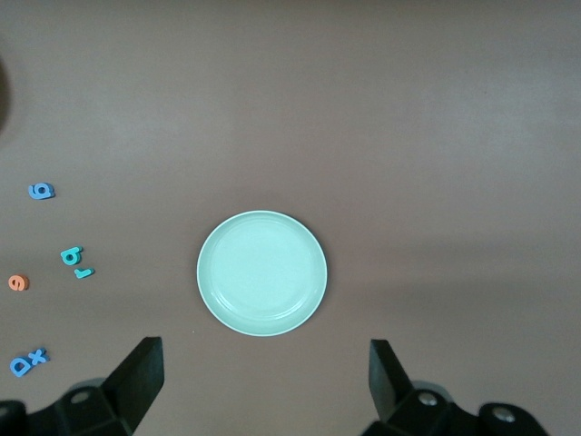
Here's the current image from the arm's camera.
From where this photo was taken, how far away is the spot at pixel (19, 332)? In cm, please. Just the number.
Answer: 58.1
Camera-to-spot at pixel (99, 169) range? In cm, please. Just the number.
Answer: 54.2
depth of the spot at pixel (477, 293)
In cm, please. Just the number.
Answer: 55.8
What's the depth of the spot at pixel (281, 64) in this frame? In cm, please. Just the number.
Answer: 51.6
